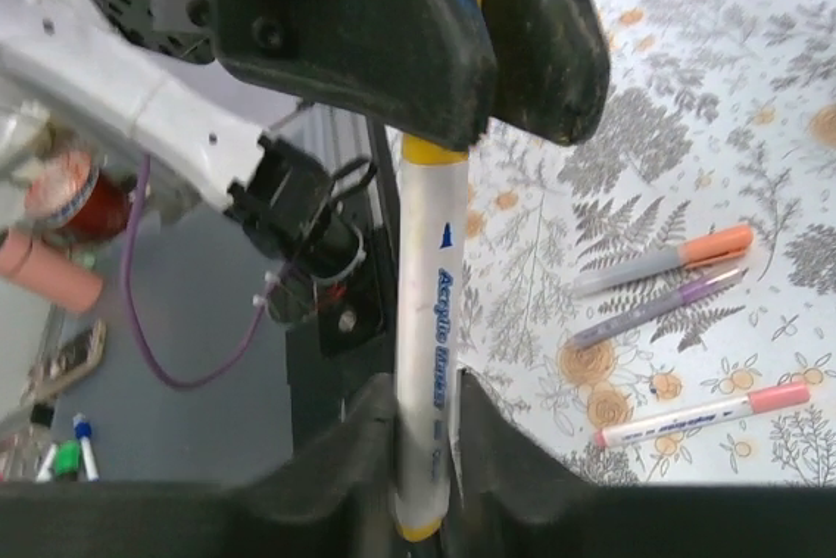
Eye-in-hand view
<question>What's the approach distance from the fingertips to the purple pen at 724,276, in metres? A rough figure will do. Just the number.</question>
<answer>0.18</answer>
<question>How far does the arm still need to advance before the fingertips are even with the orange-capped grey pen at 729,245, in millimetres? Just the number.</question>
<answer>190</answer>
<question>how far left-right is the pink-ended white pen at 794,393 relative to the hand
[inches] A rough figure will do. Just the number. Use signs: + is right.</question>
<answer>+8</answer>
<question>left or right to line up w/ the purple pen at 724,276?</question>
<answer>right</answer>
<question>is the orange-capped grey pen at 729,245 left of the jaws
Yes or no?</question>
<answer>no</answer>
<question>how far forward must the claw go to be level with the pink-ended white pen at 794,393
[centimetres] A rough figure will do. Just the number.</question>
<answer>9</answer>
